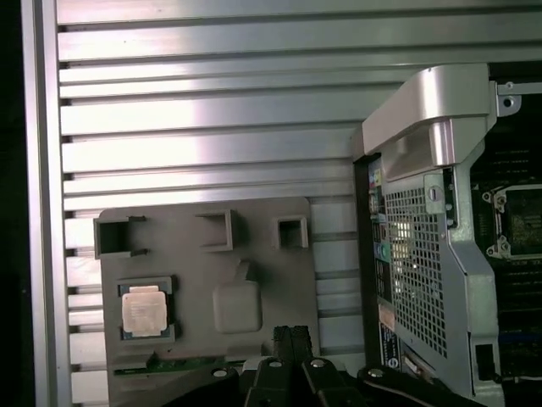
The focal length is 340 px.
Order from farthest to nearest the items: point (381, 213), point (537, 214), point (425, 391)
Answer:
1. point (537, 214)
2. point (381, 213)
3. point (425, 391)

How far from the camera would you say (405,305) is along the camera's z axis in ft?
0.881

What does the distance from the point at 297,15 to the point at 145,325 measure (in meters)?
0.357

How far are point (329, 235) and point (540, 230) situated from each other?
0.213 metres

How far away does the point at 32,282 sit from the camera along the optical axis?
1.154 feet

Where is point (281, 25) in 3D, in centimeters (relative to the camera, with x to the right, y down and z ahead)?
(1.2, -19.7, 35.8)

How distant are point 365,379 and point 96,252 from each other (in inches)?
10.66

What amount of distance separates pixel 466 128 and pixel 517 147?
20.7cm

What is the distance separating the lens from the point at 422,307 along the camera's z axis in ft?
0.788

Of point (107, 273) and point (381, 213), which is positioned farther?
point (107, 273)

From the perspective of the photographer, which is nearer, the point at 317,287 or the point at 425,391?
the point at 425,391

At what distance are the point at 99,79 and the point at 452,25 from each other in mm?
386

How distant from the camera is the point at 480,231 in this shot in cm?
33.7

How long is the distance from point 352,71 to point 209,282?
0.883 feet

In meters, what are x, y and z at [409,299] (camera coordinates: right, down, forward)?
(0.109, 0.072, 0.262)

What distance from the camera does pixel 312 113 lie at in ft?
1.168

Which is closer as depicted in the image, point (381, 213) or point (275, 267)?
point (381, 213)

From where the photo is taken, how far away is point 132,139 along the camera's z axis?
1.157 ft

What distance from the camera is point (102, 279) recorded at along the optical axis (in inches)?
13.49

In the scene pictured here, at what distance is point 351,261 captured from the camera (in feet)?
1.159

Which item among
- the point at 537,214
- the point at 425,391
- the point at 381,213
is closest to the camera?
the point at 425,391

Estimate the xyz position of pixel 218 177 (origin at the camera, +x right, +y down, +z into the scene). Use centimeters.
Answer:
(-5.4, -3.2, 35.4)

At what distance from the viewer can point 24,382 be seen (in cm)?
116.6
